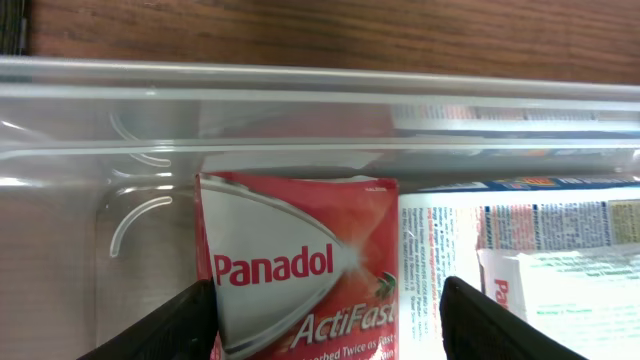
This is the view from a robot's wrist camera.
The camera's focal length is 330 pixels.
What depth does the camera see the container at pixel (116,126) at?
130 mm
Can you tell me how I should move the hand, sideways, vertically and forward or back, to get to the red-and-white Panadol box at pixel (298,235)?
left by 6 mm / up by 13 mm / forward by 12 mm
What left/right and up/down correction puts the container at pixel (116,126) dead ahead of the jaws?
left by 82 mm / up by 35 mm
